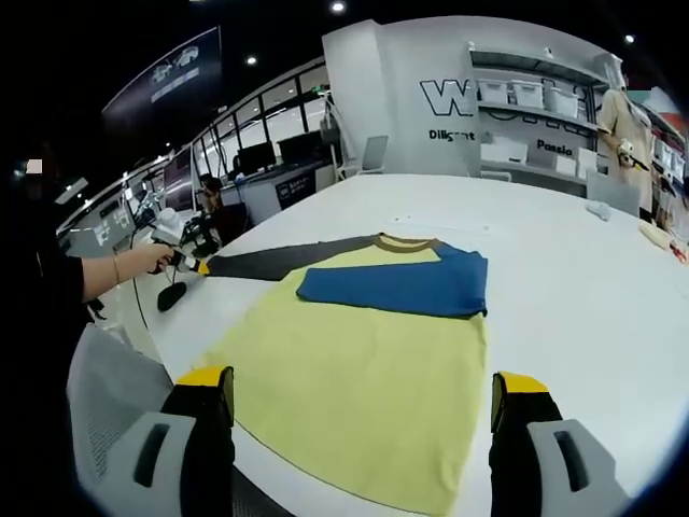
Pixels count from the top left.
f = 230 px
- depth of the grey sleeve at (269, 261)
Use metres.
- About 0.491 m
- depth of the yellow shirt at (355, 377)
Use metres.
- About 0.228 m
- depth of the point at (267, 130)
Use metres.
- About 3.553 m
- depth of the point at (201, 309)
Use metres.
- About 0.376 m
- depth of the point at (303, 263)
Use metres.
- About 0.449 m
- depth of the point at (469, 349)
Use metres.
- About 0.229 m
